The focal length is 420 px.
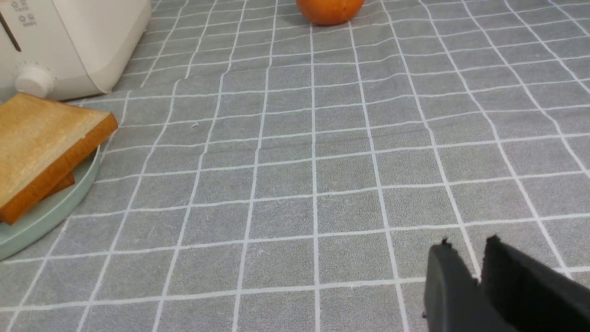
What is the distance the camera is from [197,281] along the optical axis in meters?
0.250

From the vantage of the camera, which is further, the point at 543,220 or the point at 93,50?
the point at 93,50

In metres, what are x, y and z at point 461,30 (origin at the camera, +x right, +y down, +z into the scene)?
(0.184, -0.155, 0.469)

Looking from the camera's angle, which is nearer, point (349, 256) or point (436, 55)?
point (349, 256)

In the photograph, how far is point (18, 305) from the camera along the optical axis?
246mm

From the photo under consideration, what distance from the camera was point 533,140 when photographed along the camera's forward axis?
319 millimetres

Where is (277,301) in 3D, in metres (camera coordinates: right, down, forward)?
(-0.011, 0.075, 0.239)

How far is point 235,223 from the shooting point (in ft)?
0.923

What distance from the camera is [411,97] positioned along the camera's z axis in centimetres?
37.6

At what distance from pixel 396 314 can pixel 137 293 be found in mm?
149

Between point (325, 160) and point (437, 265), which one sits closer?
point (437, 265)

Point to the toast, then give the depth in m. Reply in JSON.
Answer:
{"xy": [36, 138], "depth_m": 0.324}

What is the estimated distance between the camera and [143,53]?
0.513 metres

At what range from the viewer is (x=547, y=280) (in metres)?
0.095

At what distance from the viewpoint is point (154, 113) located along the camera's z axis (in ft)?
1.295

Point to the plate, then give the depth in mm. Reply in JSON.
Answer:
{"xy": [46, 217], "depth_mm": 291}

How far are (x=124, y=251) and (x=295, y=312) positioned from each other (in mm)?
119

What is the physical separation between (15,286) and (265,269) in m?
0.153

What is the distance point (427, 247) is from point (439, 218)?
0.025 metres
